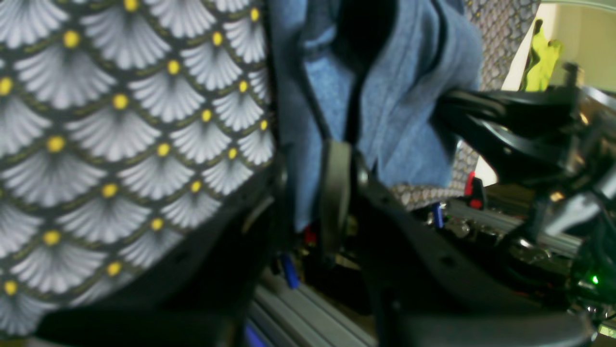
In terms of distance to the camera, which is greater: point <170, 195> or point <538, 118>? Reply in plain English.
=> Looks like point <538, 118>.
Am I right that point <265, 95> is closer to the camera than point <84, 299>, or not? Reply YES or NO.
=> NO
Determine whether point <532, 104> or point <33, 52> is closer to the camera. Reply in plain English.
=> I'd say point <33, 52>.
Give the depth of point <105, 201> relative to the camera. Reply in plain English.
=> About 11.7 cm from the camera.
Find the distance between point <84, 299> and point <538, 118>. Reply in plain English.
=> Approximately 34.4 cm.
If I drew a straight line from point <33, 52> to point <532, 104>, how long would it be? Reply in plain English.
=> Close to 32.5 cm.
